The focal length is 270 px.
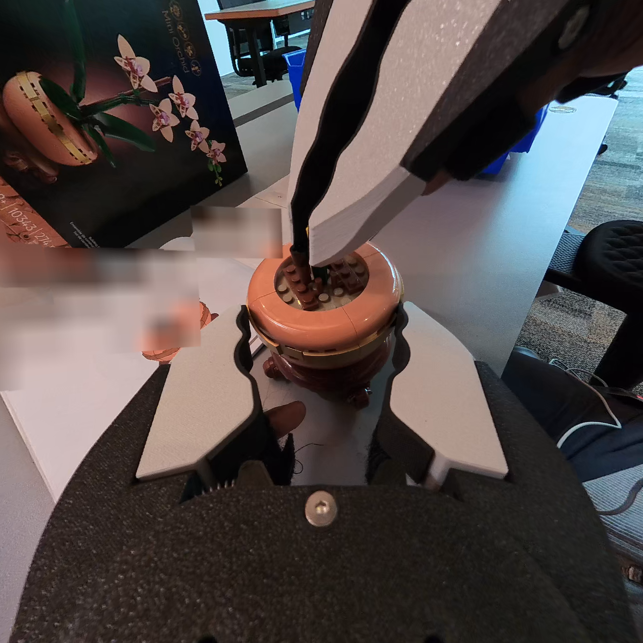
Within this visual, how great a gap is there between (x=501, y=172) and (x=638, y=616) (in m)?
0.38

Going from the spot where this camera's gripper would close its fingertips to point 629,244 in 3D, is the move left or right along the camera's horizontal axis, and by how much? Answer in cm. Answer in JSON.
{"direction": "right", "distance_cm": 31.0}

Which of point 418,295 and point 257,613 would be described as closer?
point 257,613

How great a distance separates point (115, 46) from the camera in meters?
0.23

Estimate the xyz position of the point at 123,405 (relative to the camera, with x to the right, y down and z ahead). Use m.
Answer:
(-0.134, 0.057, 0.182)

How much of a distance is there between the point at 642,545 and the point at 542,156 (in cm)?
39.7

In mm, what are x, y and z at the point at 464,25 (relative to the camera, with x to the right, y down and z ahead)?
(32, -66, 60)

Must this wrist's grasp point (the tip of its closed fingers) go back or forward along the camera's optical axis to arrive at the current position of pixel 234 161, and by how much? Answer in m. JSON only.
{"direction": "forward", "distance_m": 0.224}

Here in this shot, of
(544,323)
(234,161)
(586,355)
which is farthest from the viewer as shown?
(544,323)

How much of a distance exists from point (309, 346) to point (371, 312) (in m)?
0.03

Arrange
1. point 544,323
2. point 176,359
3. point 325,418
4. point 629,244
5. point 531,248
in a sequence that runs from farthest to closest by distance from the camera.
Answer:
point 544,323
point 629,244
point 531,248
point 325,418
point 176,359

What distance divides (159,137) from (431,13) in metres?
0.32

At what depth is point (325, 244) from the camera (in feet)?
0.35

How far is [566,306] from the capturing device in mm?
1044

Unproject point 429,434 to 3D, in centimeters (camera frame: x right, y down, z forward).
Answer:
(2.7, 2.8, 6.6)

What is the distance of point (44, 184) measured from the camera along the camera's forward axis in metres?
0.23

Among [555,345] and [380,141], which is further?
[555,345]

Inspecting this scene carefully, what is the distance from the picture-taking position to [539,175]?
310mm

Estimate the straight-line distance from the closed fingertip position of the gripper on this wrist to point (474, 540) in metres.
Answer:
0.11

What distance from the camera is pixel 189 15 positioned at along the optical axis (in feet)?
0.87

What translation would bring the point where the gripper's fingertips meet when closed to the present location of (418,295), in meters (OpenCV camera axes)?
(0.078, -0.012, 0.073)

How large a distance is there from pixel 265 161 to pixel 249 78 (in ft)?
15.53

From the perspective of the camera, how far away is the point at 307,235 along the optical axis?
12.2cm

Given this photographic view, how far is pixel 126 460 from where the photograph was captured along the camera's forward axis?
62 millimetres

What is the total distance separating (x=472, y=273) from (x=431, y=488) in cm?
20.5

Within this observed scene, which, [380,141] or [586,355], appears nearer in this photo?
[380,141]

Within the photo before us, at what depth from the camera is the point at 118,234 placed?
29.2cm
